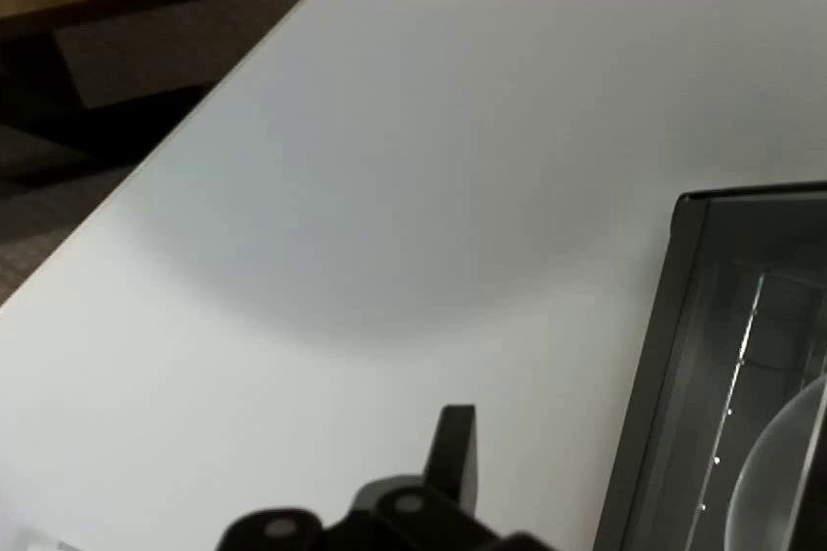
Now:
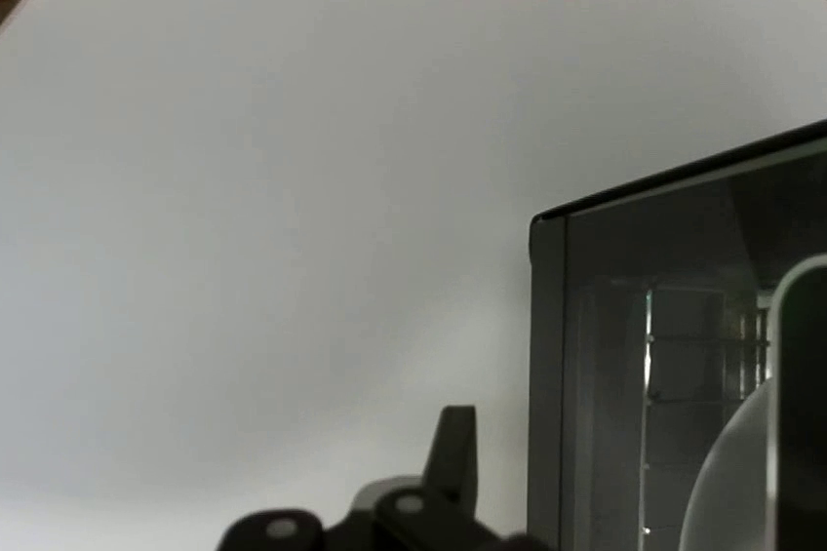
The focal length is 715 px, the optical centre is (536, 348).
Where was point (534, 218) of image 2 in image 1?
[682, 196]
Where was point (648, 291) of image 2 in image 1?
[761, 273]
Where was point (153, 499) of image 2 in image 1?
[356, 352]
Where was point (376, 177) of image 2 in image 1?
[563, 140]
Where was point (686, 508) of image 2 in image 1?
[751, 450]
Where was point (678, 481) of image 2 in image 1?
[750, 428]
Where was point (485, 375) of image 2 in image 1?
[612, 316]
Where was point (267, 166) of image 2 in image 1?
[484, 118]
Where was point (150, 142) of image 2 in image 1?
[405, 86]
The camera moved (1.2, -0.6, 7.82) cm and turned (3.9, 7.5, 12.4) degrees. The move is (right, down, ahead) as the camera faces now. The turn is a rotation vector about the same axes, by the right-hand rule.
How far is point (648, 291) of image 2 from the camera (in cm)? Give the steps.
Match in image 1: (761, 273)
Lens distortion: small
Without the rotation = (761, 273) rotated by (-3.9, -7.5, -12.4) degrees = (646, 288)
Parallax in y = 288 - 291 = -3 px, too small to triangulate
Depth ≈ 27.5 cm
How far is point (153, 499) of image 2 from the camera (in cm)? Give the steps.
Match in image 1: (356, 352)
Lens distortion: small
Without the rotation = (356, 352) rotated by (-3.9, -7.5, -12.4) degrees = (263, 453)
Parallax in x = 263 - 153 = 110 px
Pixels from centre = 263 - 536 = -273 px
Depth = (focal length × move right - pixels from centre × move ahead) / parallax = (715 × 1.2 - (-273) × 7.82) / 110 = (858 - (-2134.86)) / 110 = 2992.86 / 110 = 27.2 cm
